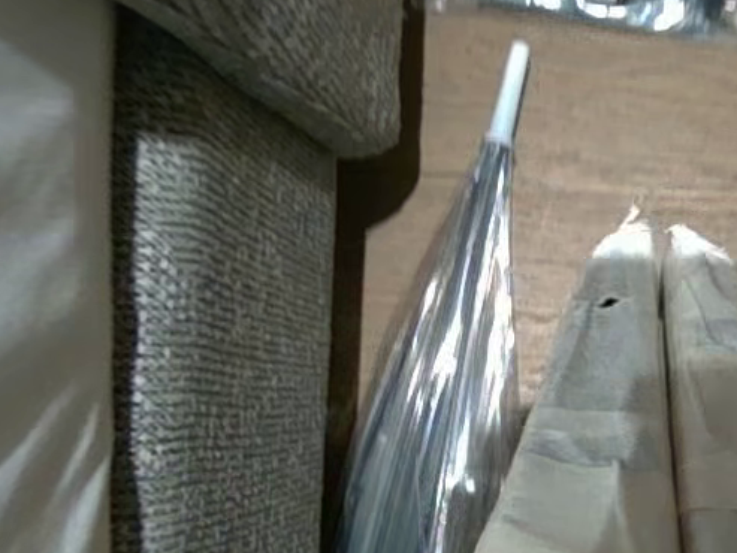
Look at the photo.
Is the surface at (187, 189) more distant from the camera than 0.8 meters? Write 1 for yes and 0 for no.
0

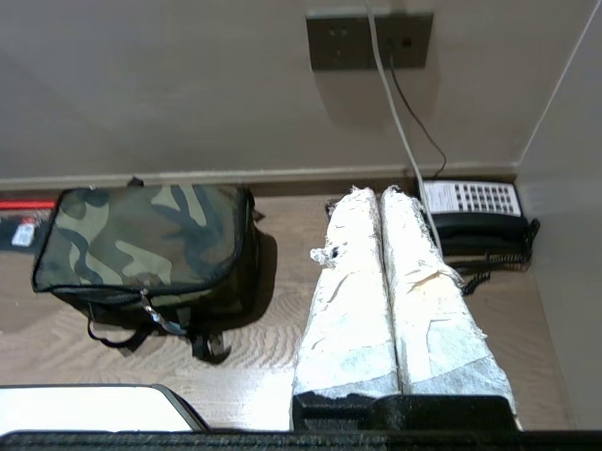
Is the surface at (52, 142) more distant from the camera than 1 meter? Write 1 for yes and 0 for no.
0

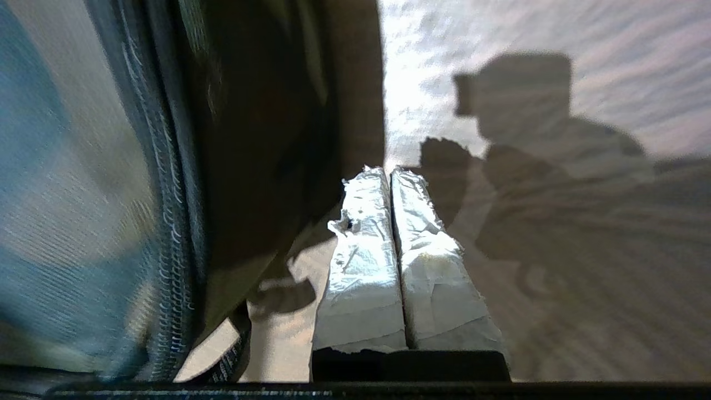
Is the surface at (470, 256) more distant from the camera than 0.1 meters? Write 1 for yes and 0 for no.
1

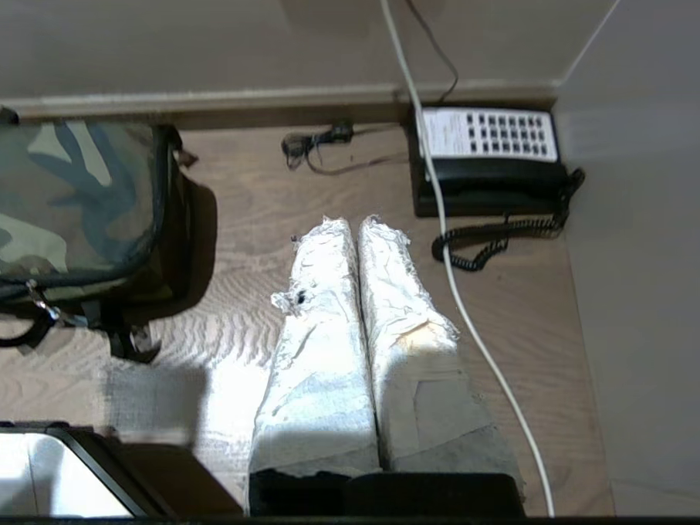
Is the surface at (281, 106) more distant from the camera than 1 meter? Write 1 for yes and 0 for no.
0

